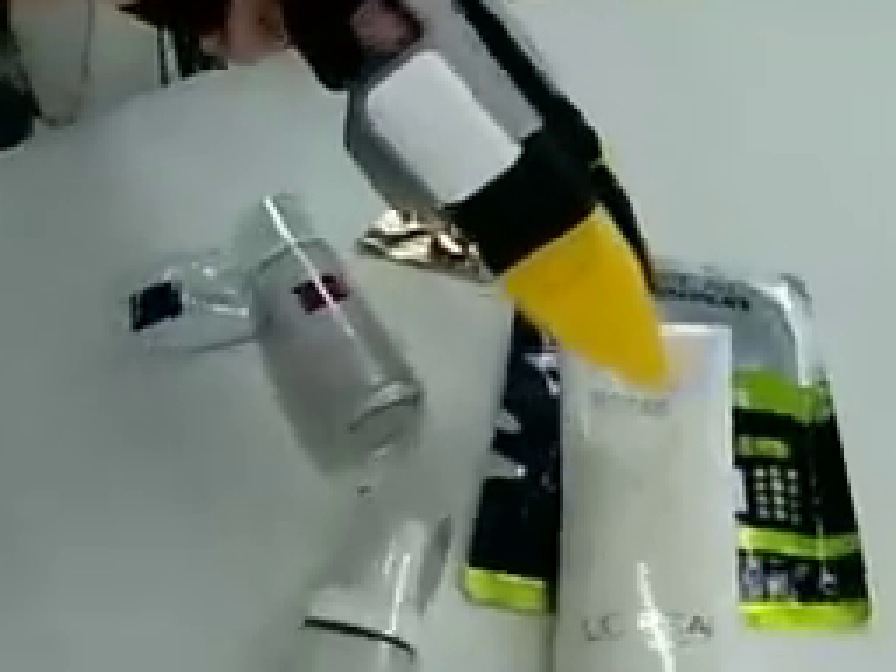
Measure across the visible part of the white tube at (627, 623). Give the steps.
Real span ≈ 4.2 cm
Opposite edges: (558, 625), (736, 620)
Apparent span = sqrt((736 - 558)^2 + (625 - 620)^2) = 178 px
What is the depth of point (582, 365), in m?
0.23
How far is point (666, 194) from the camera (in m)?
0.34
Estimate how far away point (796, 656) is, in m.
0.19
